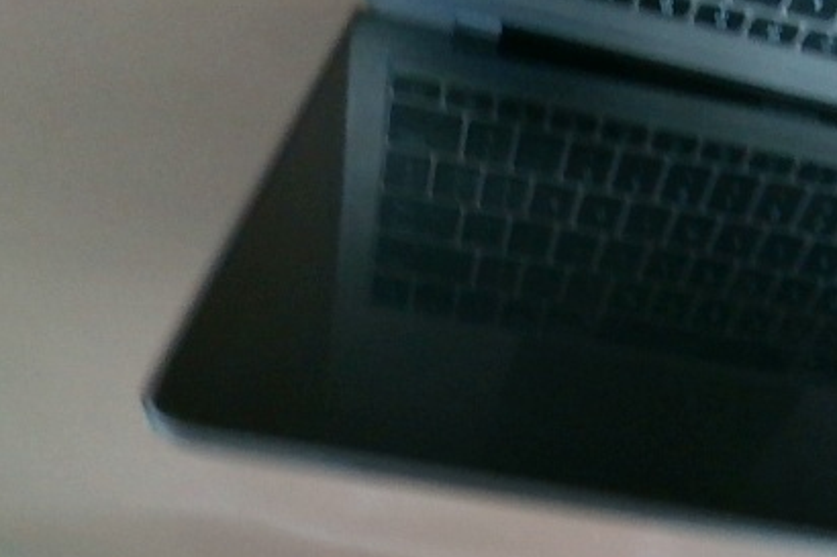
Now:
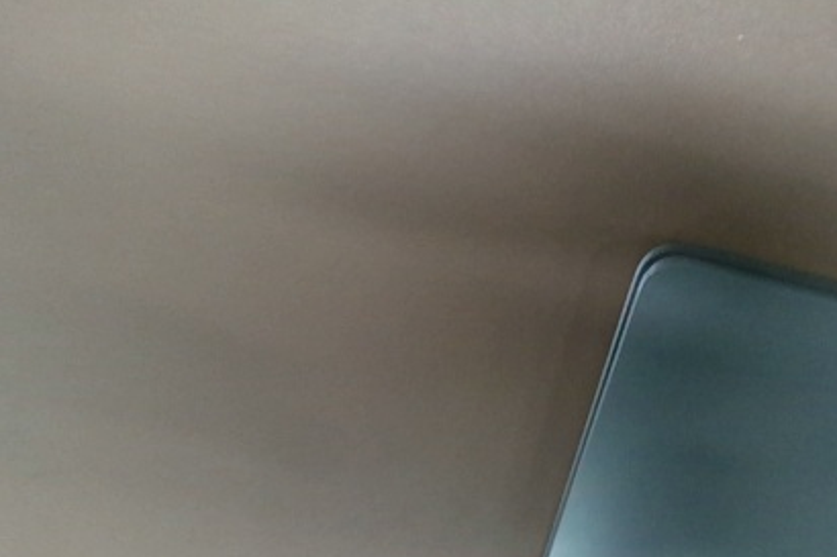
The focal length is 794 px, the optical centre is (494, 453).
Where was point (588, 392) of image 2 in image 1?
out of view
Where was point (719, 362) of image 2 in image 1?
out of view
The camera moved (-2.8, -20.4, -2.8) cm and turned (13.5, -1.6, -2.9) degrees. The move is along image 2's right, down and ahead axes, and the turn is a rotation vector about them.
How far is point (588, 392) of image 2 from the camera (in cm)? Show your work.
Match in image 1: out of view, so can't triangulate
Estimated depth ~ 23.7 cm
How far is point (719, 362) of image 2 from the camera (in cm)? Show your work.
Match in image 1: out of view, so can't triangulate
Estimated depth ~ 22.5 cm
